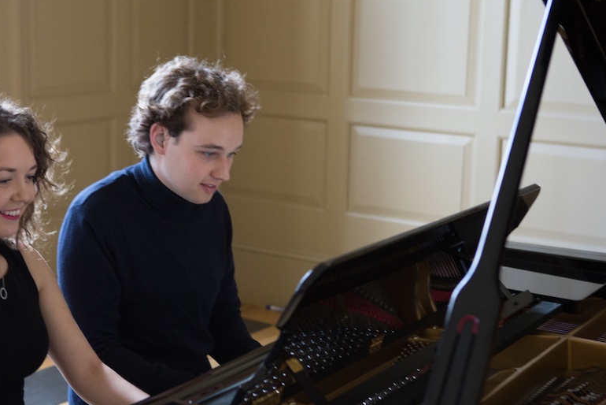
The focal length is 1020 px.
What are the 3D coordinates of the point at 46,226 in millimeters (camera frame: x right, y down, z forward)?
(-1098, 102, 4310)

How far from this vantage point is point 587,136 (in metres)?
4.03

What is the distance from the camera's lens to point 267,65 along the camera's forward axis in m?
4.80

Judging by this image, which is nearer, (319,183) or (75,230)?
(75,230)

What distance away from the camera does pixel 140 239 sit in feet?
7.00

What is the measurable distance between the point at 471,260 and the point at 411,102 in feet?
8.23

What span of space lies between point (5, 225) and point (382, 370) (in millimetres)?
703

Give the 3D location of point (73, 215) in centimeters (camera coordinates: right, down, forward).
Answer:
(-48, 3, 210)

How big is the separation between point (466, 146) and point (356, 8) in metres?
0.81

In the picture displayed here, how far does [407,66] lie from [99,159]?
1.44 meters

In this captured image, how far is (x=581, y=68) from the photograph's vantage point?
1.76 meters

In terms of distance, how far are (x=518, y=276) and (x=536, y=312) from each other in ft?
0.71

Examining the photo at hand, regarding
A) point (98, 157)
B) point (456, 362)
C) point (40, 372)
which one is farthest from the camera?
point (98, 157)

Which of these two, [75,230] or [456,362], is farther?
[75,230]

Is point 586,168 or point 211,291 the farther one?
point 586,168

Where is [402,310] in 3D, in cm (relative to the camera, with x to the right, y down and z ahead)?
(18, 20, 185)

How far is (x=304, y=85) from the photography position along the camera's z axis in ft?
15.4

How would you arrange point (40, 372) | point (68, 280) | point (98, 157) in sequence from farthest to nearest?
1. point (98, 157)
2. point (40, 372)
3. point (68, 280)

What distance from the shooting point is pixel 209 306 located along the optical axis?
88.8 inches

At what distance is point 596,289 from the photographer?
224 cm

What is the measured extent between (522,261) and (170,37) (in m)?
2.90

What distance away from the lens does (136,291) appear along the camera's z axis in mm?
2128

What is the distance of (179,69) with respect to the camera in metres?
2.18
